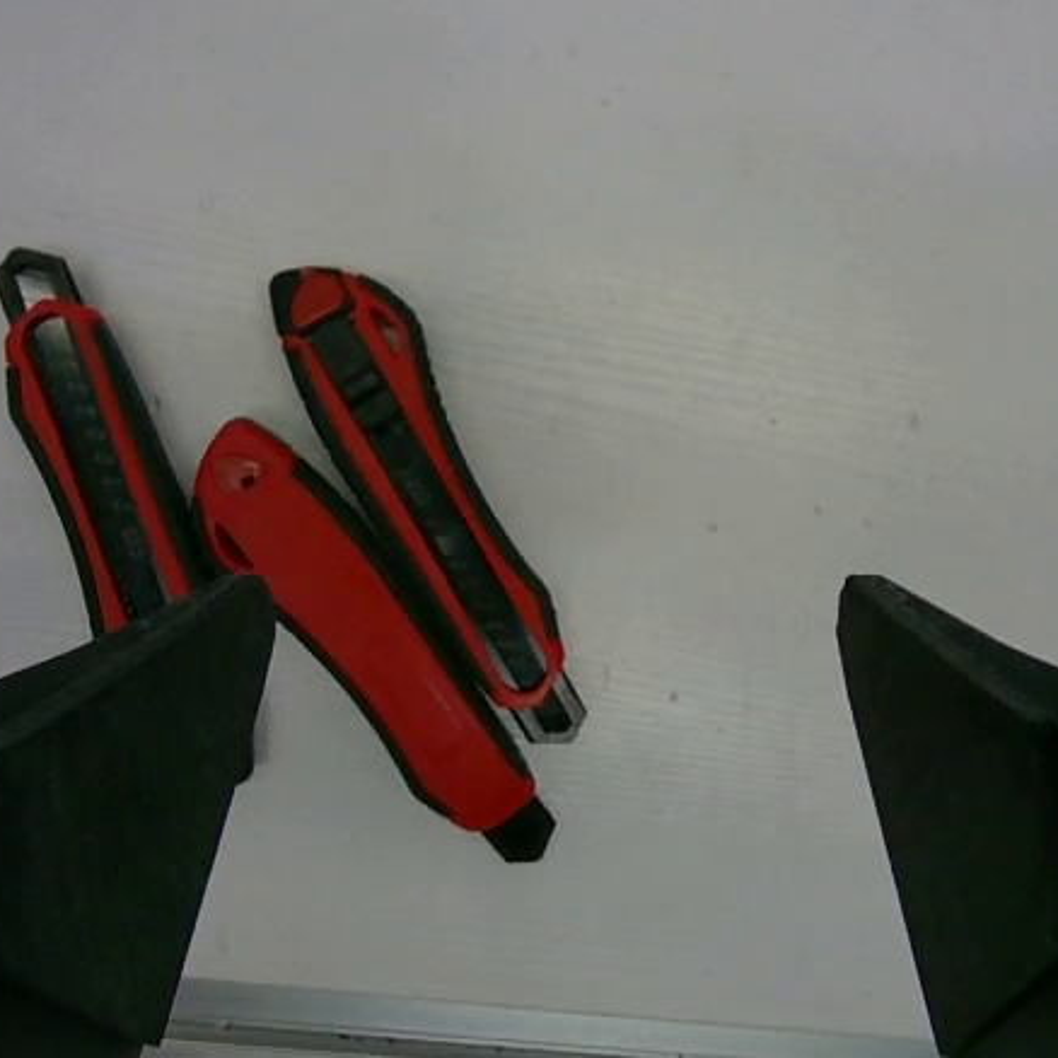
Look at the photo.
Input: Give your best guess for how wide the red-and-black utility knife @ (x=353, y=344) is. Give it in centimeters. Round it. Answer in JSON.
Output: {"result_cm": 3}
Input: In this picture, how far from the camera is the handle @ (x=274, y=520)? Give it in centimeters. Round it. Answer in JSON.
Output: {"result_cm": 26}
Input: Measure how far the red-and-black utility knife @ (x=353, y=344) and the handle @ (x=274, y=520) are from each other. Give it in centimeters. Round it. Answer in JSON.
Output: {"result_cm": 5}
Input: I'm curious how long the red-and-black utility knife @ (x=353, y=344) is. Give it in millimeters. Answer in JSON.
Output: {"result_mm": 152}
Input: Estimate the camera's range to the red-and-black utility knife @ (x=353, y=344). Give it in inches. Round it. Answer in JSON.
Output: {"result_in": 10}
